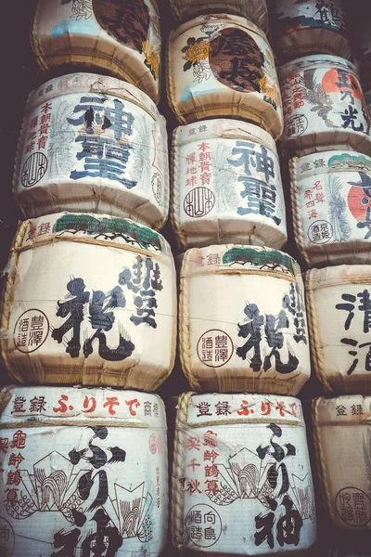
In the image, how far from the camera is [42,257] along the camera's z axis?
1.38 m

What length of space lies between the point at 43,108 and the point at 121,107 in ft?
0.98

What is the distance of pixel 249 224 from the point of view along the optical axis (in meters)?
1.68

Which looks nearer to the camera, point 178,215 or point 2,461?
point 2,461

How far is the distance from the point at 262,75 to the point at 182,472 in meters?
1.67

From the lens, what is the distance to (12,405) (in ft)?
4.13

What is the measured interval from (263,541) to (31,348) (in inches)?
35.0

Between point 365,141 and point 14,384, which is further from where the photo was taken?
point 365,141

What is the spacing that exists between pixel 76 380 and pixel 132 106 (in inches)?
40.5

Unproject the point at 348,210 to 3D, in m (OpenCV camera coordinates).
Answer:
(0.69, -0.29, 1.86)

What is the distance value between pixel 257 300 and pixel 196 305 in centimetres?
22

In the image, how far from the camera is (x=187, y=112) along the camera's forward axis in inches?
76.2

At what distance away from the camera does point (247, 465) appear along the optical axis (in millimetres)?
1342

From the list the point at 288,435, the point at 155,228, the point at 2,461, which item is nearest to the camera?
the point at 2,461

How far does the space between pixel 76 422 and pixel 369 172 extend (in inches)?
64.5

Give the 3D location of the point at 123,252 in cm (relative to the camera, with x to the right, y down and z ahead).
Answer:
(-20, -8, 143)

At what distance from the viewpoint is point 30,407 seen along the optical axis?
124 cm

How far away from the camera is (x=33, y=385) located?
1302 millimetres

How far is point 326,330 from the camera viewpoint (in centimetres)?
174

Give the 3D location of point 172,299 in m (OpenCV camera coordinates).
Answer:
(-0.05, 0.07, 1.56)

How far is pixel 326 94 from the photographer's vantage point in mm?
2148

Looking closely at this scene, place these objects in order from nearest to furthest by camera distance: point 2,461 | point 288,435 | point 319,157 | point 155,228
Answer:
point 2,461
point 288,435
point 155,228
point 319,157
